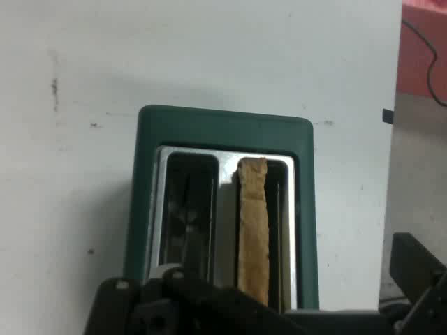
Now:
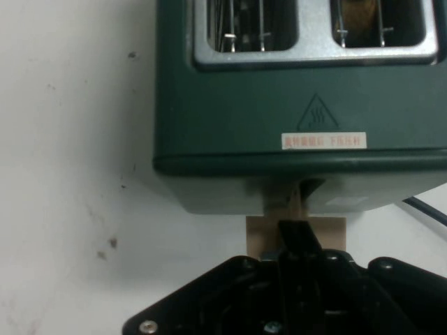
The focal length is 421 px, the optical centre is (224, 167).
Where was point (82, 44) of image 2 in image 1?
[51, 238]
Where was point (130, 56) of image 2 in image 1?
[90, 252]
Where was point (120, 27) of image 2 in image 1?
[85, 226]
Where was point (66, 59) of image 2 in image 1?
[36, 251]
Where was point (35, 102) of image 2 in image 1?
[4, 289]
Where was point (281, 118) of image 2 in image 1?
out of view
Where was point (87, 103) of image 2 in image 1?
[49, 293]
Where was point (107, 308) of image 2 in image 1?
out of view
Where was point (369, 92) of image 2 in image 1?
out of view
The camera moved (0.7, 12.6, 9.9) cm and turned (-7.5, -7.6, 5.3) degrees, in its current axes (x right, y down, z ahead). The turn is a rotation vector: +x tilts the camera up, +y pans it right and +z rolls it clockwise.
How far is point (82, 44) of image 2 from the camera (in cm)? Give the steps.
Same point in image 1: (51, 238)
Lens distortion: small
Corrected for the turn = (51, 238) rotated by (7.5, 7.6, -5.3) degrees = (120, 193)
Parallax in y = 193 - 44 = 149 px
Pixels from centre = 193 - 167 = 26 px
Depth = (focal length · move down - pixels from centre · move ahead) / parallax = (421 · 12.6 - 26 · 9.9) / 149 = (5304.6 - 257.4) / 149 = 5047.2 / 149 = 33.9 cm
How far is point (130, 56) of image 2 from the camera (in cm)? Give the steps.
Same point in image 1: (90, 252)
Lens distortion: small
Corrected for the turn = (90, 252) rotated by (7.5, 7.6, -5.3) degrees = (157, 203)
Parallax in y = 203 - 56 = 147 px
Pixels from centre = 203 - 167 = 36 px
Depth = (focal length · move down - pixels from centre · move ahead) / parallax = (421 · 12.6 - 36 · 9.9) / 147 = (5304.6 - 356.4) / 147 = 4948.2 / 147 = 33.7 cm
